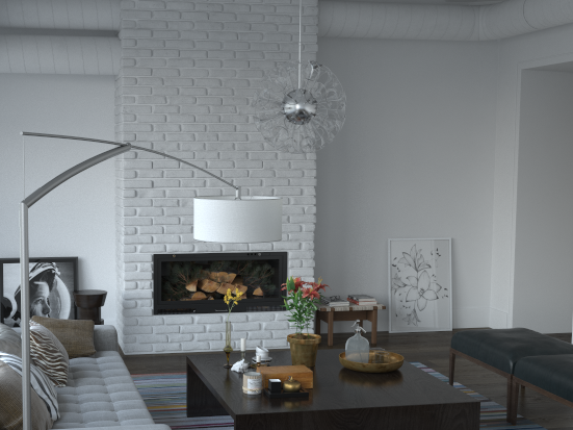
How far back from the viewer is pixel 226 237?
429 cm

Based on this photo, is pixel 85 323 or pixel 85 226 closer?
pixel 85 323

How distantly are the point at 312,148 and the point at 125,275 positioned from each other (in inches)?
107

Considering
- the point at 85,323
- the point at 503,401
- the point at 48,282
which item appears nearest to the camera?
the point at 85,323

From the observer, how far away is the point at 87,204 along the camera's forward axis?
800cm

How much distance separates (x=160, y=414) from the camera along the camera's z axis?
19.1ft

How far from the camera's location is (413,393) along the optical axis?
16.4 ft

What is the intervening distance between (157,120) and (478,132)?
10.6ft

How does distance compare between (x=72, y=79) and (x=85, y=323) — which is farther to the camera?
(x=72, y=79)

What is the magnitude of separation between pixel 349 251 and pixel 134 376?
8.88 ft

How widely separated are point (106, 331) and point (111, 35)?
10.2ft

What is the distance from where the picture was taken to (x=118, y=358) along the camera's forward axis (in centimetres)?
566

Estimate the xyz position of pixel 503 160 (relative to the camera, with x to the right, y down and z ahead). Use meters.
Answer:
(2.03, -0.50, 8.92)

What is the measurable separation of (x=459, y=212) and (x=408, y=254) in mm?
653

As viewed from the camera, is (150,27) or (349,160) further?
(349,160)

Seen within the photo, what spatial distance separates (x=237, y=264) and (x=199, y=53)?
5.87ft

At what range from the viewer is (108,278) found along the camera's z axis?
8.09m

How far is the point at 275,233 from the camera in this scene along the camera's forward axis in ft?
14.4

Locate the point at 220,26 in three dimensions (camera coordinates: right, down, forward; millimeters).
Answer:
(-543, -1549, 7626)

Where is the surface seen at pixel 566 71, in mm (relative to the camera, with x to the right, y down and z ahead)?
(2536, -1304, 8718)

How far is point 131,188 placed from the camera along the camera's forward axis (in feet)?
24.7

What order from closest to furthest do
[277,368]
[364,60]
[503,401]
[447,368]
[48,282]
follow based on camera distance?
[277,368] < [503,401] < [447,368] < [48,282] < [364,60]

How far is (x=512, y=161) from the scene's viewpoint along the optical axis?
8.78 m
